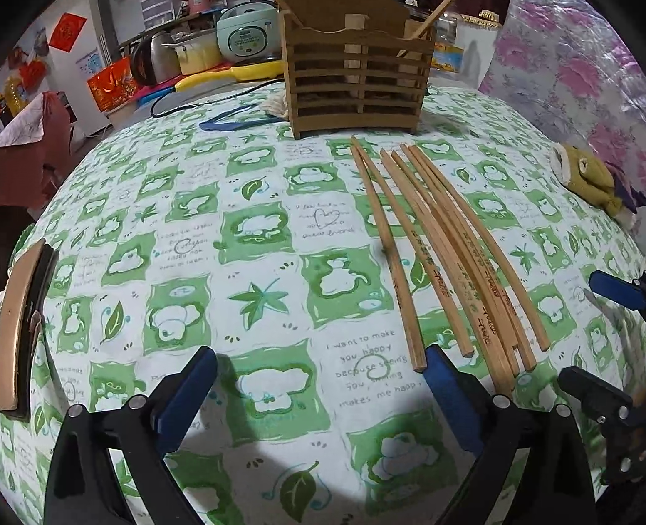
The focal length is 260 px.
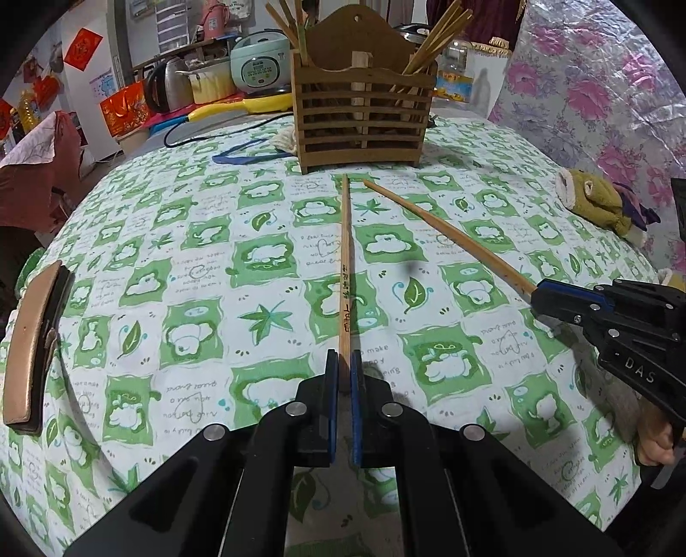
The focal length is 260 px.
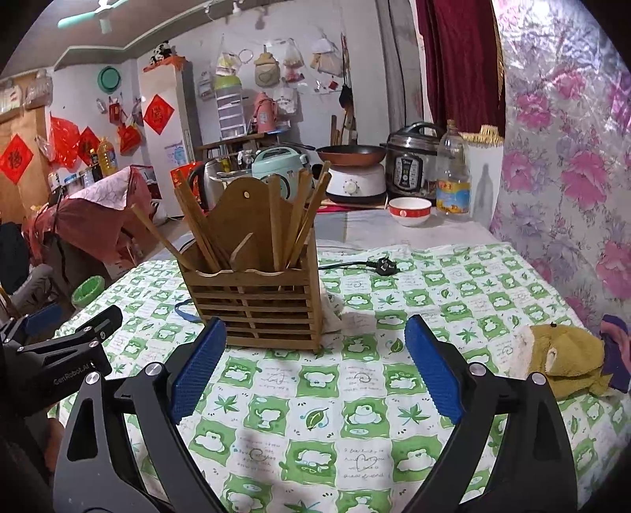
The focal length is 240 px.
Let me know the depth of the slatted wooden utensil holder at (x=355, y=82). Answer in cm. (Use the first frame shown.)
20.2
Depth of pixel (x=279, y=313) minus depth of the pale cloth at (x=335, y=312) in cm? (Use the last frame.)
-7.4
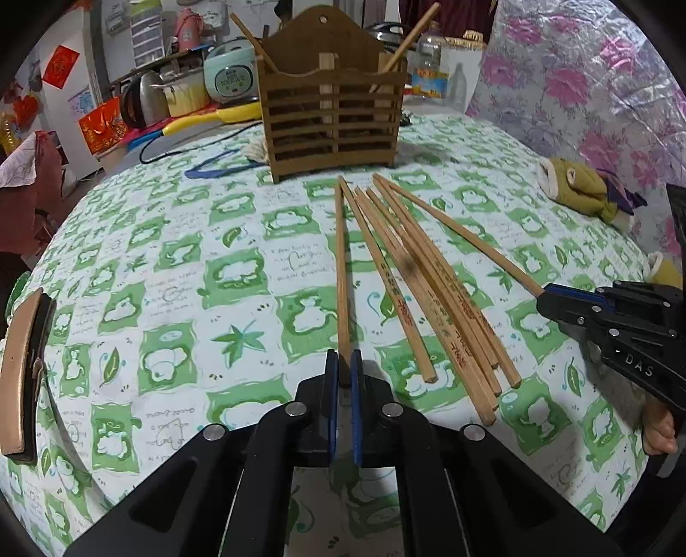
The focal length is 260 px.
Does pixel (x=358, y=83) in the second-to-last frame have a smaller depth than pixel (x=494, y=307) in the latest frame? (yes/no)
No
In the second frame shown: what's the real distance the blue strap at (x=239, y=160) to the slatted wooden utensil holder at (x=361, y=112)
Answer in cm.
15.4
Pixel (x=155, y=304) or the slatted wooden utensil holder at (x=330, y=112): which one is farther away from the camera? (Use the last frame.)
slatted wooden utensil holder at (x=330, y=112)
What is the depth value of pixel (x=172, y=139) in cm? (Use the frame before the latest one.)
191.8
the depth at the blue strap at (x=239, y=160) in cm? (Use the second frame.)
27.1
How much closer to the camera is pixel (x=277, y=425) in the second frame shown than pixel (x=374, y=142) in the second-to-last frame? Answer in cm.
193.7
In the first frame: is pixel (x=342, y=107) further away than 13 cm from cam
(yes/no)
Yes
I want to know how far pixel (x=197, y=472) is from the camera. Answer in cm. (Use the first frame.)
7.3
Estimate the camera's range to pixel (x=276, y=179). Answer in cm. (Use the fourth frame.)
25.2
